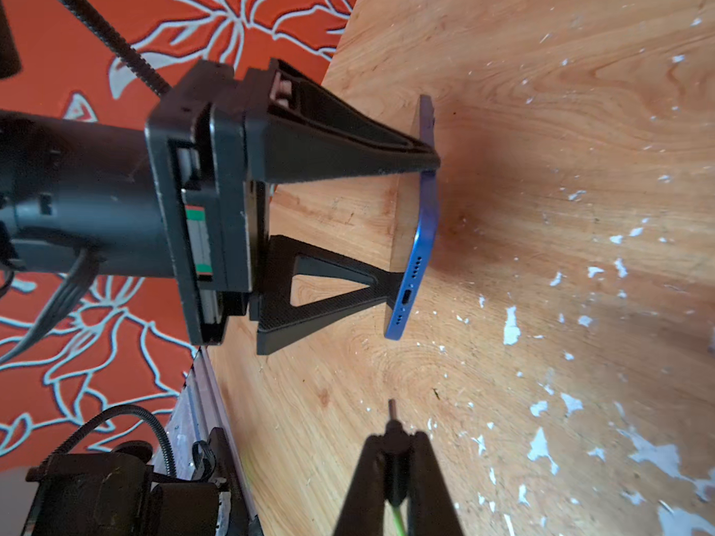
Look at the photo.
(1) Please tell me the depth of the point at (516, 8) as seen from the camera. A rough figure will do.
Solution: About 256 millimeters
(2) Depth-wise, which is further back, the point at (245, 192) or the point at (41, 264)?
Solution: The point at (41, 264)
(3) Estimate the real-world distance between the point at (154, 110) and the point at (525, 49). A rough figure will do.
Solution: About 241 millimeters
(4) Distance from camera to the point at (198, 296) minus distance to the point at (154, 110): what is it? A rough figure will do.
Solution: About 36 millimeters
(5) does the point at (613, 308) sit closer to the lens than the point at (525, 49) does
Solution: Yep
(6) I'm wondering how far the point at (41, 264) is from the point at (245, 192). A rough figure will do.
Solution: About 88 millimeters
